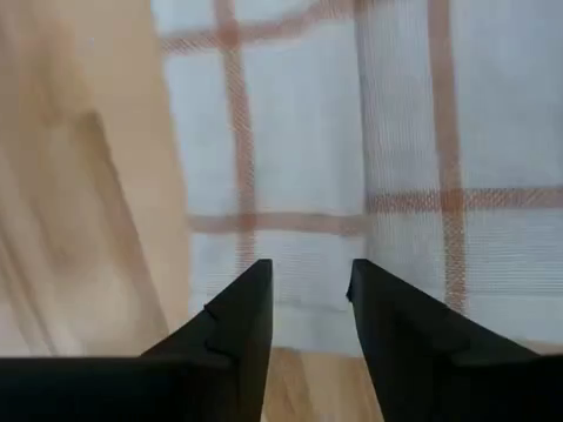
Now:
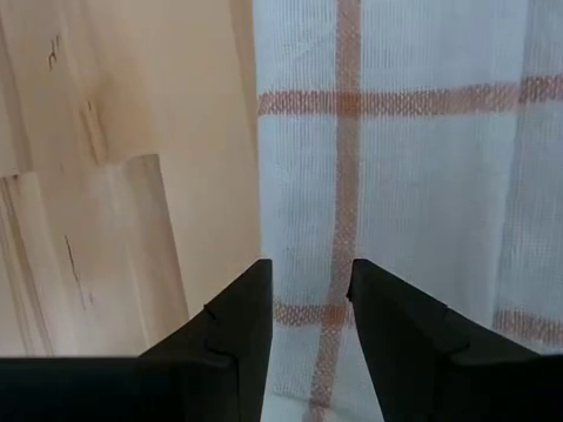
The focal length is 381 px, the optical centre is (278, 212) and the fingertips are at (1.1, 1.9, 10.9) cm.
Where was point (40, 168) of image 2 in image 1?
[2, 140]
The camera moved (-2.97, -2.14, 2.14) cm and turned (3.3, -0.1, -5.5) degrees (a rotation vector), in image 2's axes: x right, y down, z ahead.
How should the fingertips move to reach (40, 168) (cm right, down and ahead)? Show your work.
Same point in image 1: (2, 140)
Lens distortion: small
With the camera's turn undone = (2, 140) rotated by (-3.3, 0.1, 5.5) degrees = (13, 137)
Shift in y = 137 - 168 = -31 px
Pixels from centre = 137 - 212 = -75 px
Depth = (focal length × move down - pixels from centre × move ahead) / shift = (381 × (-2.14) - (-75) × 2.14) / (-31) = (-815.34 - (-160.5)) / (-31) = -654.84 / (-31) = 21.1 cm
Right of the camera = (x - centre x) × depth / focal length = (40 - 278) × 21.1 / 381 = -13.2 cm
Down from the camera = (y - centre y) × depth / focal length = (168 - 212) × 21.1 / 381 = -2.4 cm
From the fingertips = (right, down, depth) - fingertips = (-13.2, -2.4, 21.1) - (1.1, 1.9, 10.9) = (-14.3, -4.3, 10.2) cm
Between the fingers? no
